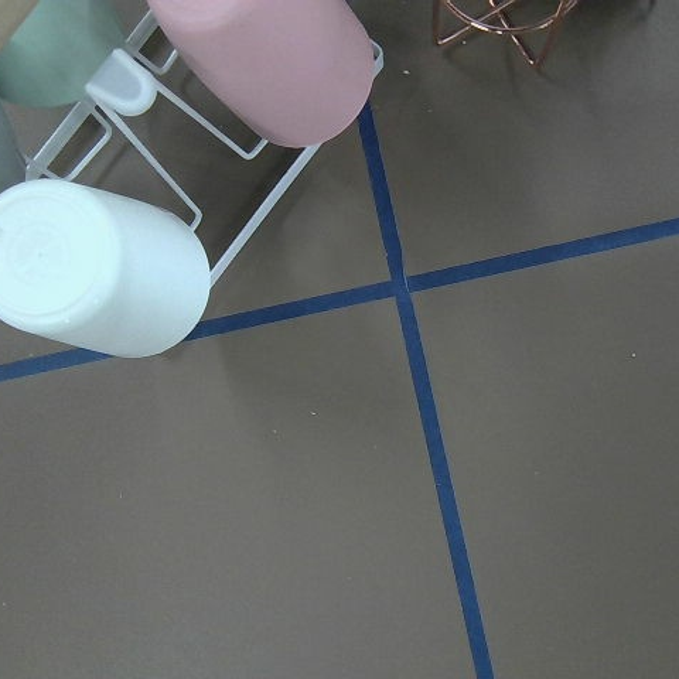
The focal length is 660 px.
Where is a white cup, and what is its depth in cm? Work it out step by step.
Location: (84, 268)
Edges: (69, 343), (110, 193)
Size in the image = sqrt((110 - 69)**2 + (343 - 193)**2) = 156 px
Actual size ~ 6.0 cm
Distance from the camera = focal length * actual size / size in the image = 660 * 6.0 / 156 = 25.4 cm
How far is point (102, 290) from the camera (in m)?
0.24
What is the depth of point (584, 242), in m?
0.39
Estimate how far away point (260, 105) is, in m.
0.30
